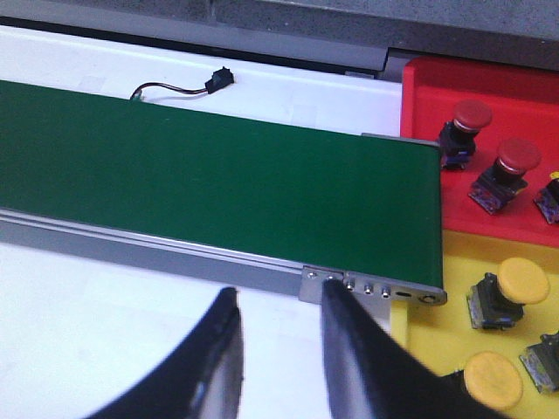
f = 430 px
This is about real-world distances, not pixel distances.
1. If I drew a straight line from the point at x=236, y=99 to the point at x=401, y=198, how long would it be? Use a full sentence.
A string stretched from the point at x=236, y=99 to the point at x=401, y=198 would measure 26.4 cm.
2. Check: the point at x=391, y=394 nearer than 4 cm to camera? Yes or no?
no
3. How far does the camera sit from the point at x=175, y=256? Tell me briefly.
The point at x=175, y=256 sits 42.5 cm from the camera.
4. Which is closer to the camera if you compare the point at x=205, y=83 and the point at x=349, y=182? Use a full sentence.
For the point at x=205, y=83 versus the point at x=349, y=182, closer to the camera is the point at x=349, y=182.
5. Work out how far the point at x=485, y=295 is from the camera's viewpoint. Use a full sentence.
Measured from the camera, the point at x=485, y=295 is 36.5 cm away.
6. distance from camera to the point at x=236, y=99? Use a full sentence.
The z-distance from the camera to the point at x=236, y=99 is 54.8 cm.
7. Say the depth of the point at x=401, y=198. Use a full sentence.
Relative to the camera, the point at x=401, y=198 sits at a depth of 38.1 cm.
